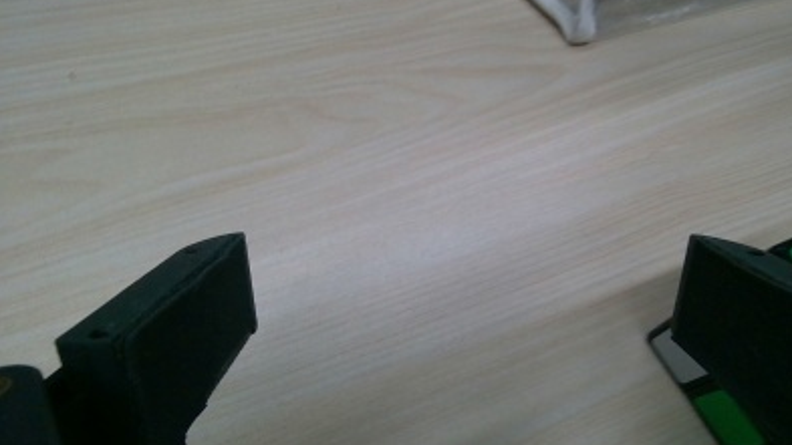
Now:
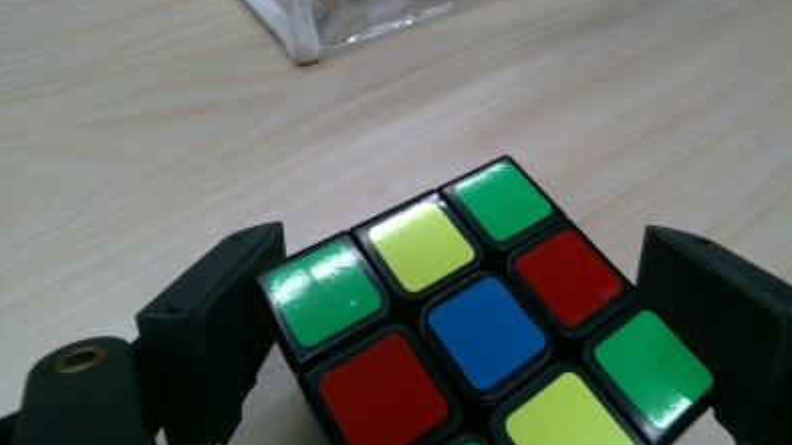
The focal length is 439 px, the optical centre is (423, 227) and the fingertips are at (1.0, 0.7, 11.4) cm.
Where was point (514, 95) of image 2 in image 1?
[763, 91]
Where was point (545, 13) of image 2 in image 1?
[783, 22]
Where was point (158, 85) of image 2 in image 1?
[464, 47]
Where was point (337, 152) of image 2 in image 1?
[616, 117]
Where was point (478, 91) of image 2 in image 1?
[729, 83]
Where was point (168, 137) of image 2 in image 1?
[480, 87]
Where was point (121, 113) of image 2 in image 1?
[441, 65]
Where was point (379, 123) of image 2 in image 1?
[647, 99]
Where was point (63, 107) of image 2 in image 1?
[398, 55]
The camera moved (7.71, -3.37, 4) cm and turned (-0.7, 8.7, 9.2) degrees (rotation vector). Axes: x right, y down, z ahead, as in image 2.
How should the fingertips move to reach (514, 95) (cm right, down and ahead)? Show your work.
In image 1: (763, 91)
Lens distortion: small
Corrected for the turn = (763, 91) rotated by (0.7, -8.7, -9.2) degrees = (645, 55)
Parallax in x = 645 − 514 = 131 px
Pixels from centre = 645 − 423 = 222 px
Depth = (focal length × move right − pixels from centre × move ahead) / parallax = (439 × 7.71 − 222 × 4) / 131 = (3384.69 − 888) / 131 = 2496.69 / 131 = 19.1 cm
Right of the camera = (x − centre x) × depth / focal length = (514 − 423) × 19.1 / 439 = 4.0 cm
Down from the camera = (y − centre y) × depth / focal length = (95 − 227) × 19.1 / 439 = -5.7 cm
Offset = (right, down, depth) − fingertips = (4.0, -5.7, 19.1) − (1.0, 0.7, 11.4) = (3.0, -6.4, 7.7) cm
Between the fingers? no
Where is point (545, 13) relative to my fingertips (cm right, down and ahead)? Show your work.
In image 1: (783, 22)
Lens distortion: small
Corrected for the turn = (783, 22) rotated by (0.7, -8.7, -9.2) degrees = (652, -9)
Parallax in x = 652 − 545 = 107 px
Pixels from centre = 652 − 423 = 229 px
Depth = (focal length × move right − pixels from centre × move ahead) / parallax = (439 × 7.71 − 229 × 4) / 107 = (3384.69 − 916) / 107 = 2468.69 / 107 = 23.1 cm
Right of the camera ≈ 6.4 cm
Down from the camera ≈ -11.4 cm
Offset = (right, down, depth) − fingertips = (6.4, -11.4, 23.1) − (1.0, 0.7, 11.4) = (5.4, -12.1, 11.7) cm
Between the fingers? no
